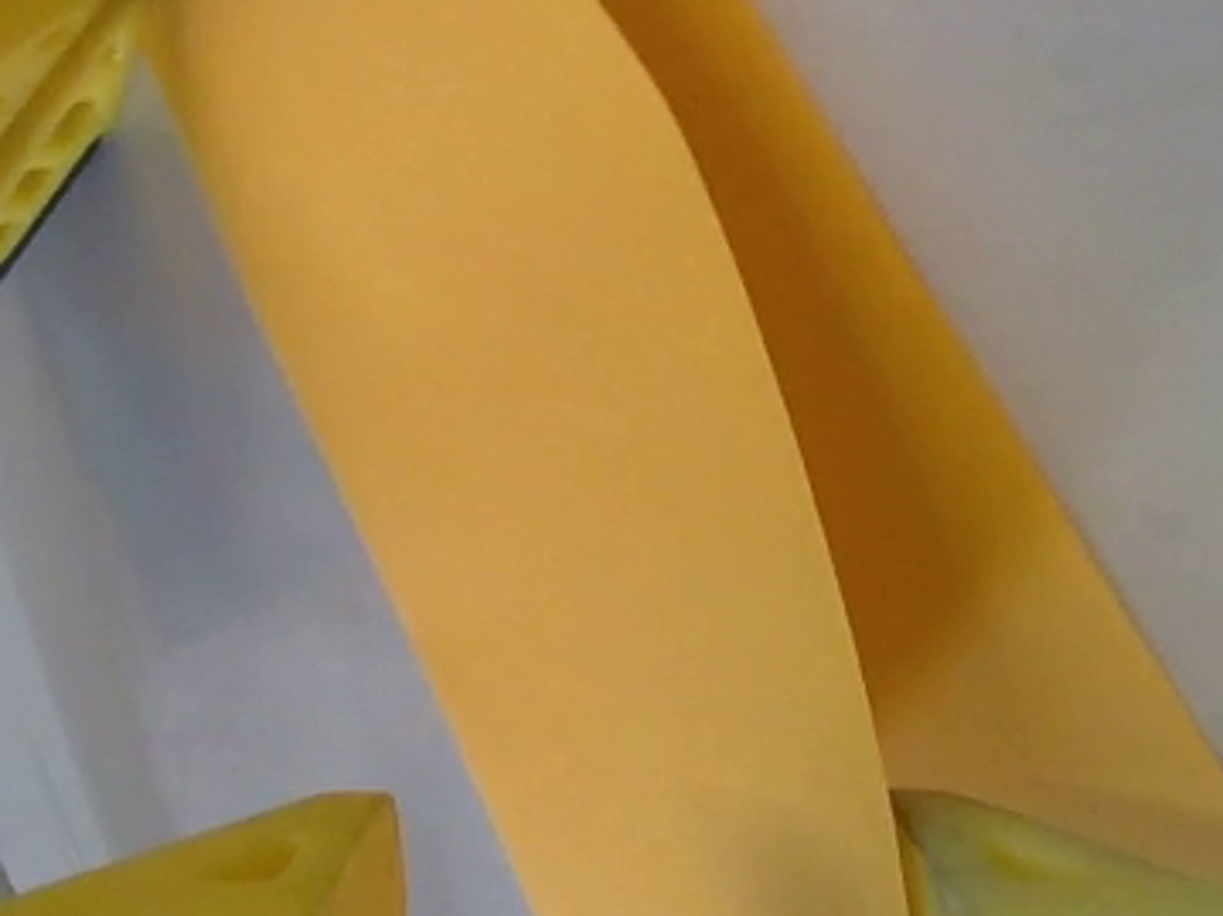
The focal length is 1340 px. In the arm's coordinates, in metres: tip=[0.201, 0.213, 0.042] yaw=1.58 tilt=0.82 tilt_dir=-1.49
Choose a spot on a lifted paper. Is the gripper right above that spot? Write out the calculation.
Lifted paper: pixel (458, 246)
Where the gripper would land: (901, 666)
Offset right in the image ≈ -0.057 m
Offset up in the image ≈ 0.021 m
Image right, in the arm's axes = (cos(yaw), sin(yaw)) = (cos(1.58), sin(1.58)) = (-0.009, 1.000)
Image up, in the arm's axes = (-sin(yaw), cos(yaw)) = (-1.000, -0.009)
Move = offset right × image right + offset up × image up = -0.057 × (-0.009, 1.000) + 0.021 × (-1.000, -0.009) = (-0.020, -0.057) m
Goal = tip + move = (0.201, 0.213) + (-0.020, -0.057) = (0.181, 0.156) m
Distance to move = √((-0.020)² + (-0.057)²) = 0.060 m
Lined up (within 0.02 m)? 0.060 ≥ 0.02, so no
